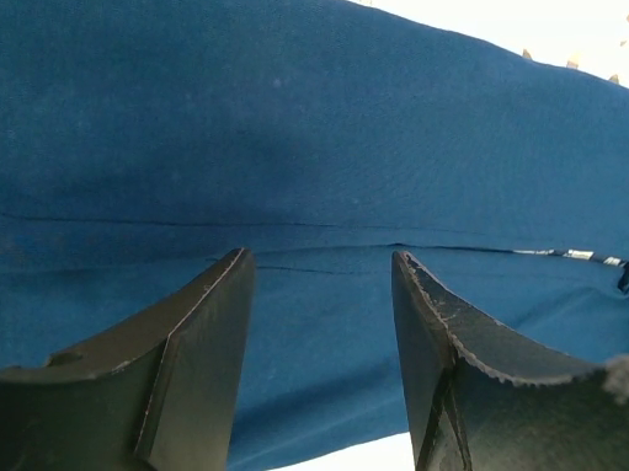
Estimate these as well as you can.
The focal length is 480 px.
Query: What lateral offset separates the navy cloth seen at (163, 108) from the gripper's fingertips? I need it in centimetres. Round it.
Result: 5cm to the left.
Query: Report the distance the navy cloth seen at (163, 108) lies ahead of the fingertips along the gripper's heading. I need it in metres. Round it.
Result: 0.03m.
